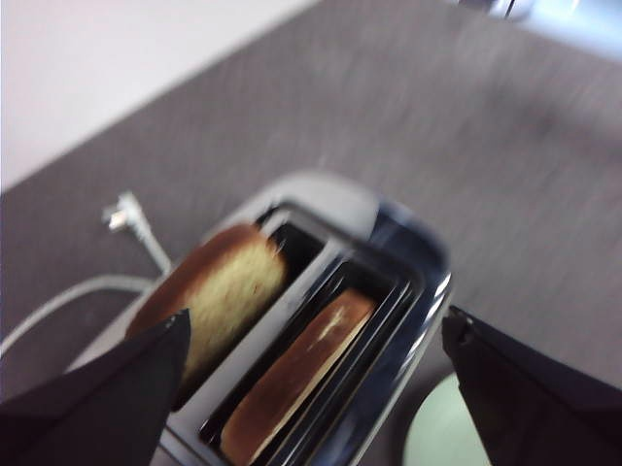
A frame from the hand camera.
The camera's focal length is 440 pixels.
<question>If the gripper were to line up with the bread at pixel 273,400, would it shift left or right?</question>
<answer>left</answer>
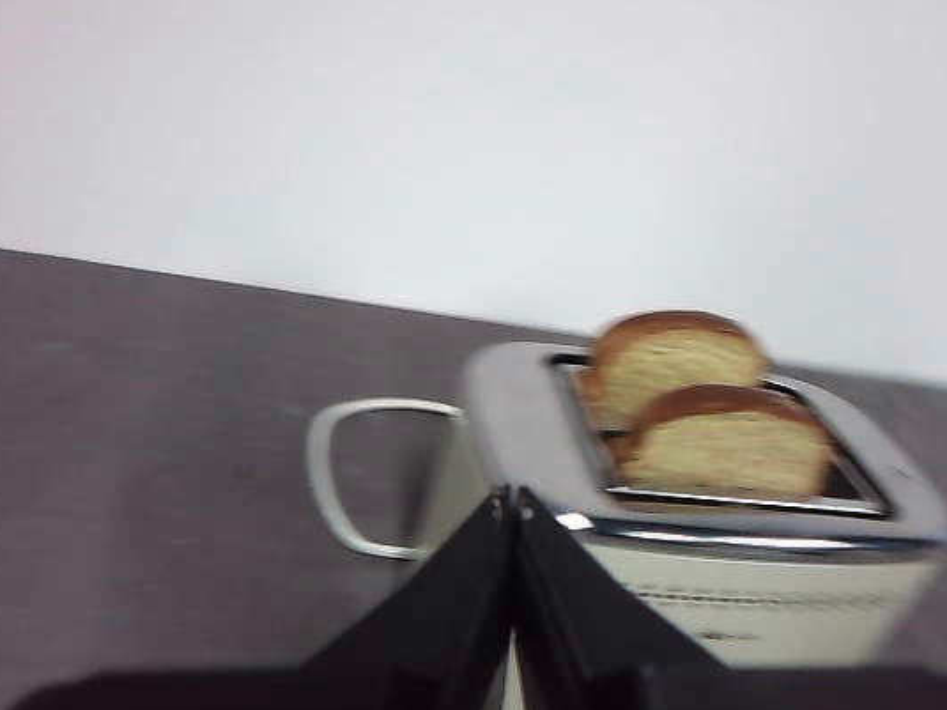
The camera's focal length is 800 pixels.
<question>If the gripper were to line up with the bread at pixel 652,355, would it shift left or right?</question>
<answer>right</answer>
